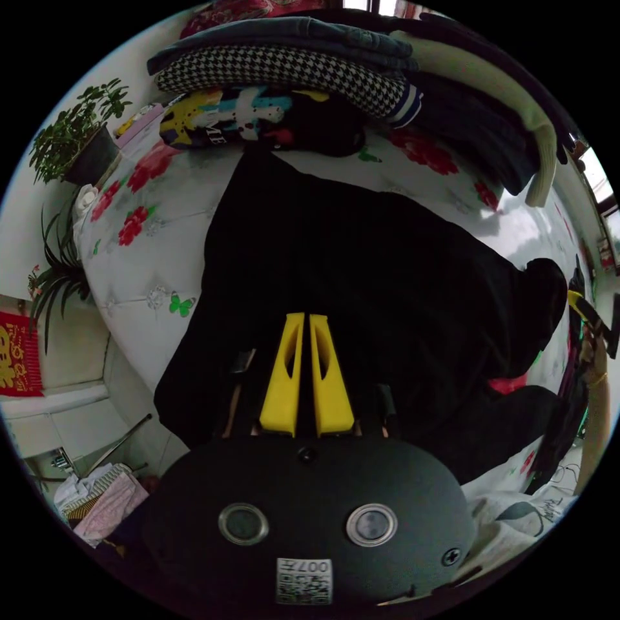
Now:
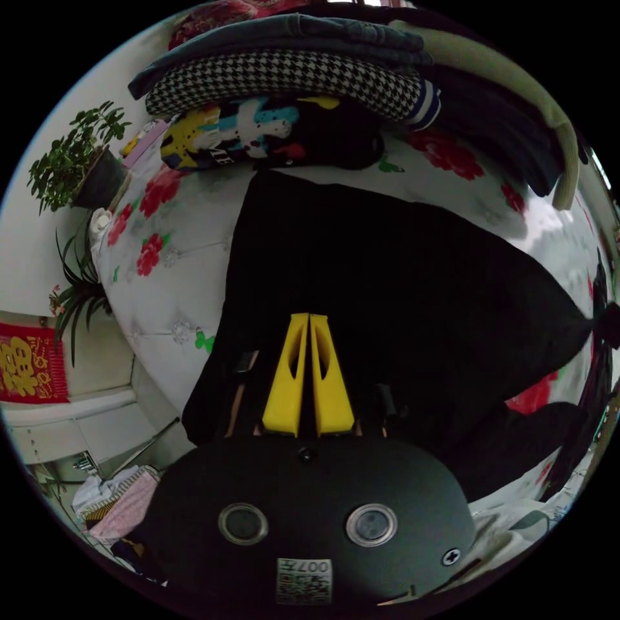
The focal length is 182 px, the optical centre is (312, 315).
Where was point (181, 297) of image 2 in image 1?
[160, 263]
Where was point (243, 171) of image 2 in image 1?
[234, 151]
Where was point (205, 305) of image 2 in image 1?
[183, 269]
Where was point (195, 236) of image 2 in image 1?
[180, 206]
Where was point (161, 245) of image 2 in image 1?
[145, 216]
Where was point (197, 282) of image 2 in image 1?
[177, 248]
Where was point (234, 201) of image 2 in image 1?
[222, 177]
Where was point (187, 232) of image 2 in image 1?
[173, 203]
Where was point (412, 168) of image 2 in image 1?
[389, 159]
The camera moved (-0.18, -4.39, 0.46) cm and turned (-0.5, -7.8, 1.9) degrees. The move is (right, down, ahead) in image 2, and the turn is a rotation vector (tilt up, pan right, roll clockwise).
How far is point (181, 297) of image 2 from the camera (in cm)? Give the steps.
In image 1: (160, 263)
Lens distortion: too large to triangulate
Depth ≈ 22.5 cm
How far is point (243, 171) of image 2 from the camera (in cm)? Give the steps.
In image 1: (234, 151)
Lens distortion: too large to triangulate
Depth ≈ 23.1 cm
